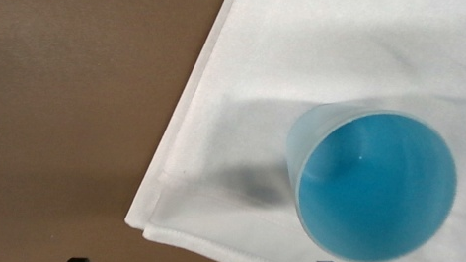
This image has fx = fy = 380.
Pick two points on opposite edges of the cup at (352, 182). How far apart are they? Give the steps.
Physical size ≈ 7.6 cm
Edges: (291, 182), (455, 182)
Apparent size = 455 - 291 = 164 px
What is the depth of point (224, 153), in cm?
25.7
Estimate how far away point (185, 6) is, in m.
0.24
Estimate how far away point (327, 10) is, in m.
0.24
